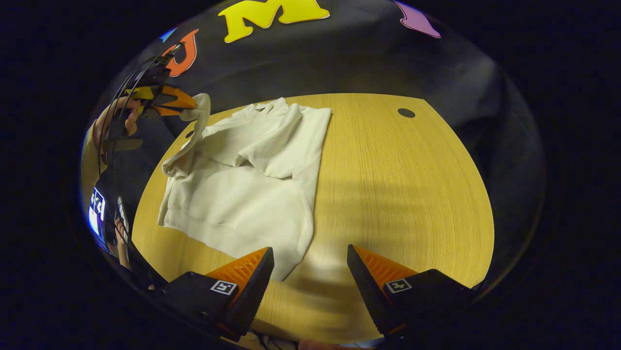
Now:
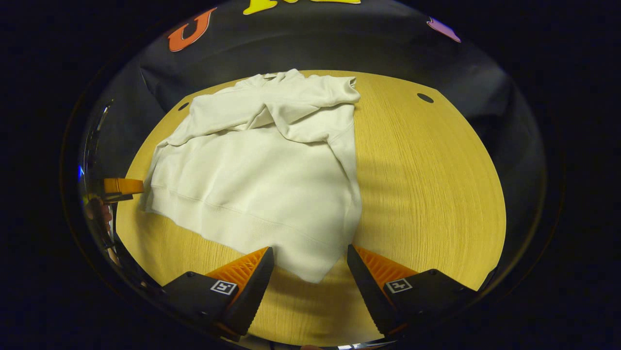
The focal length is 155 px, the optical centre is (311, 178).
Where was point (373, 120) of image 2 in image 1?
[341, 149]
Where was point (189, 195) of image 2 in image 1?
[197, 216]
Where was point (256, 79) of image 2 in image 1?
[249, 110]
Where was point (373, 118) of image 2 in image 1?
[341, 147]
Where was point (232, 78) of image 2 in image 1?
[230, 107]
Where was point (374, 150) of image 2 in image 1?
[335, 180]
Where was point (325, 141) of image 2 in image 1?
[291, 176]
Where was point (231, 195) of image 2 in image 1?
[226, 217]
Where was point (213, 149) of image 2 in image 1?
[212, 181]
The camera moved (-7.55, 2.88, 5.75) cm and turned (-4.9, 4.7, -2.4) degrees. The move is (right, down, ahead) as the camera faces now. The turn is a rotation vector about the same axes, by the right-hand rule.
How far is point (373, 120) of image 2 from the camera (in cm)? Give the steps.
Match in image 1: (341, 149)
Lens distortion: too large to triangulate
Depth ≈ 25.2 cm
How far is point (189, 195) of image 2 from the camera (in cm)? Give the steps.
Match in image 1: (197, 216)
Lens distortion: too large to triangulate
Depth ≈ 17.7 cm
